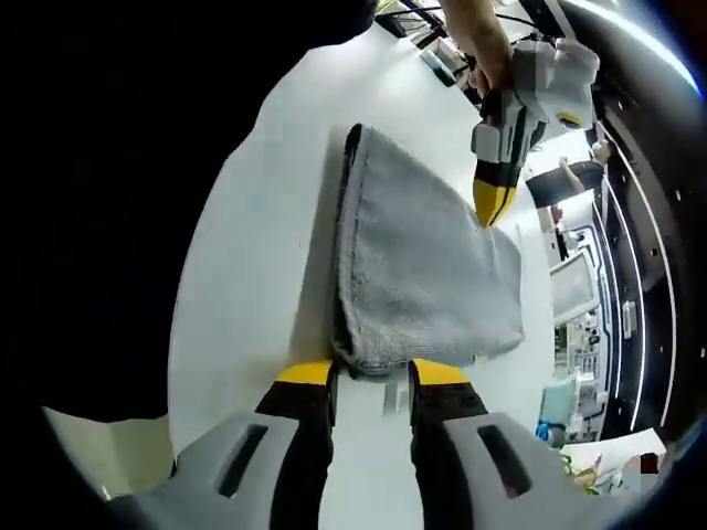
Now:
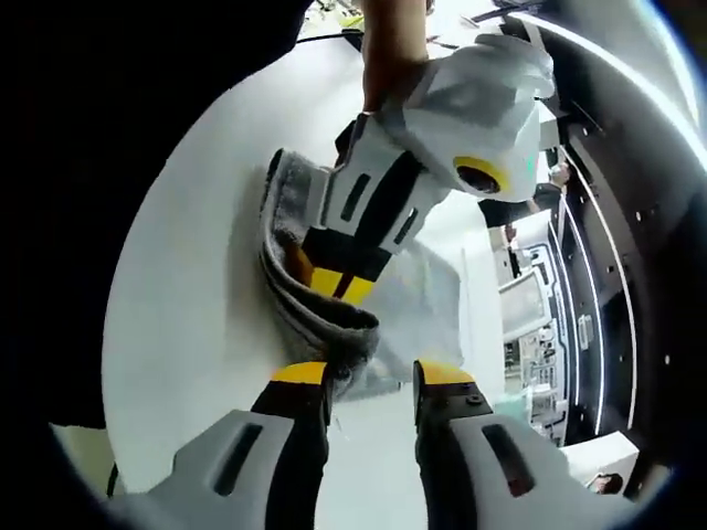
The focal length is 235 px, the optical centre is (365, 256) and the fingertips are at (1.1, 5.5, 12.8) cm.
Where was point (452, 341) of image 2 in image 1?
[516, 319]
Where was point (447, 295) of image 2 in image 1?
[512, 271]
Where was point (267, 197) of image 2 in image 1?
[351, 169]
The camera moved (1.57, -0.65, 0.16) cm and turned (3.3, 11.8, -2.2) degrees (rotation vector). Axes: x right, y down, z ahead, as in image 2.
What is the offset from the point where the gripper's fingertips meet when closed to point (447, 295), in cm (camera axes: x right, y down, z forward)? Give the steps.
In image 1: (512, 271)
Lens distortion: too large to triangulate
Estimated depth: about 34.5 cm
Right of the camera: about 12.7 cm
Down from the camera: about 6.0 cm
From the fingertips = (right, down, depth) - fingertips = (12.7, 6.0, 34.5) - (1.1, 5.5, 12.8) = (11.6, 0.5, 21.7) cm
Between the fingers? no
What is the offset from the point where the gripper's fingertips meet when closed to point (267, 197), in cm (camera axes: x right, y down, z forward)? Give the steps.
In image 1: (351, 169)
Lens distortion: too large to triangulate
Estimated depth: about 14.2 cm
Right of the camera: about -6.5 cm
Down from the camera: about -4.0 cm
From the fingertips = (right, down, depth) - fingertips = (-6.5, -4.0, 14.2) - (1.1, 5.5, 12.8) = (-7.6, -9.5, 1.4) cm
Between the fingers? no
